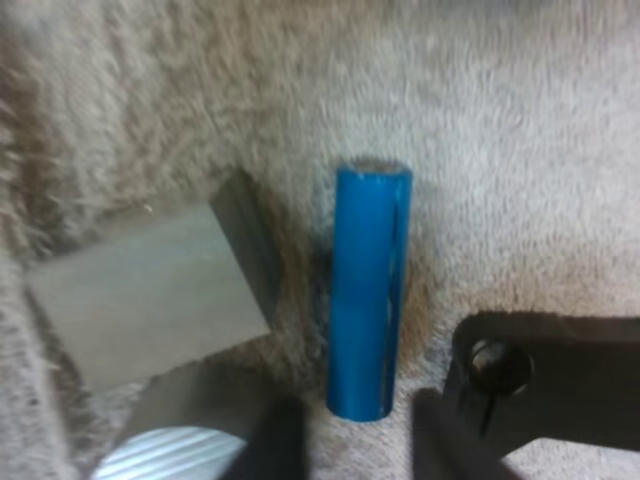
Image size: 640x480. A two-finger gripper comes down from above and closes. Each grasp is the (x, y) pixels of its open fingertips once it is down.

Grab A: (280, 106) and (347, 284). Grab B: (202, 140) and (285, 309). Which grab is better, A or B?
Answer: B

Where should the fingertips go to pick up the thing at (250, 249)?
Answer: [[35, 228], [319, 289]]

